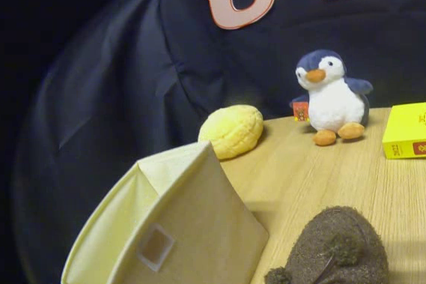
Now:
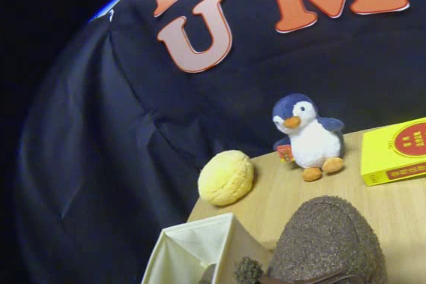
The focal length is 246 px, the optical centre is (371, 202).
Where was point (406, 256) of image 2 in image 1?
[423, 240]
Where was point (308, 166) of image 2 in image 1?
[323, 128]
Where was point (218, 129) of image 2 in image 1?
[240, 87]
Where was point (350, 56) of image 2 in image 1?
[395, 28]
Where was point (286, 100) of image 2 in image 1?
[315, 53]
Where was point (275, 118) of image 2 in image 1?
[299, 69]
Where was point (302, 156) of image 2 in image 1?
[318, 115]
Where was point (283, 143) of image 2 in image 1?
[300, 100]
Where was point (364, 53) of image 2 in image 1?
[410, 27]
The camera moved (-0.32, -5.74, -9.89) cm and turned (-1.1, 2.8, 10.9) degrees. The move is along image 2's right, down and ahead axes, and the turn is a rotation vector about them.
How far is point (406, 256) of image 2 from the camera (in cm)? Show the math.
In image 1: (423, 240)
Lens distortion: too large to triangulate
Depth by eye ≈ 39.6 cm
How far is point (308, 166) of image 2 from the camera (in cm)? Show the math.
In image 1: (323, 128)
Lens distortion: too large to triangulate
Depth by eye ≈ 56.4 cm
